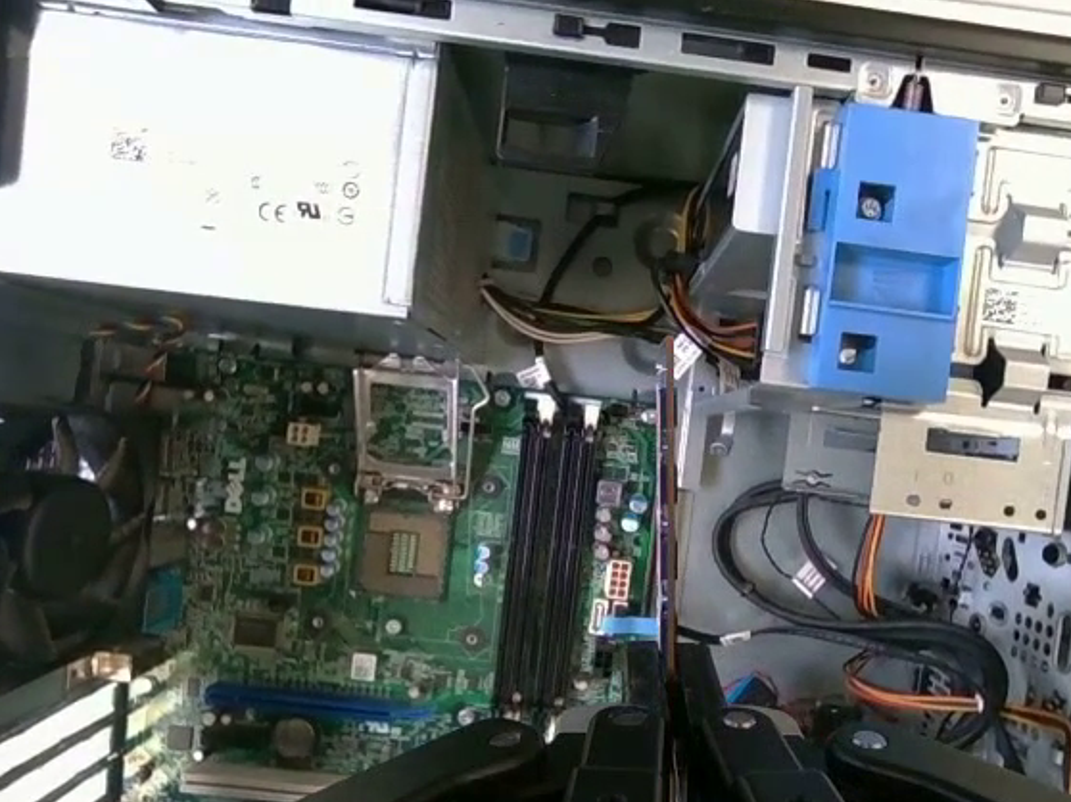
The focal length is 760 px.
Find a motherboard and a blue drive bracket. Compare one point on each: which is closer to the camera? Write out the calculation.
Motherboard: at (346, 614), depth ~ 36.7 cm
Blue drive bracket: at (891, 202), depth ~ 21.8 cm
Comparison: 21.8 < 36.7
Answer: blue drive bracket
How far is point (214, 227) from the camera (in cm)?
22.0
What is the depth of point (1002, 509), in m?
0.23
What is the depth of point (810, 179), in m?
0.22
